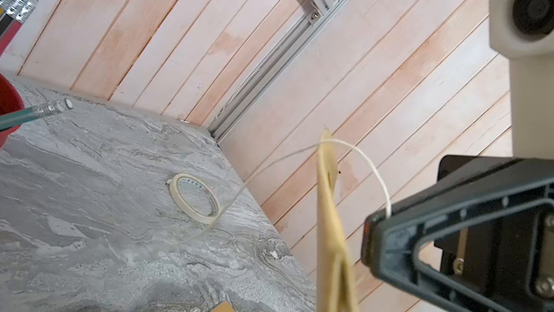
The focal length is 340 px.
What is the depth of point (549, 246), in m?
0.124
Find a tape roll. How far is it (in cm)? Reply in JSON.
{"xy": [183, 178], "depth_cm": 55.4}
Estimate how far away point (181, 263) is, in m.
0.432
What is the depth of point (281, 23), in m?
0.744
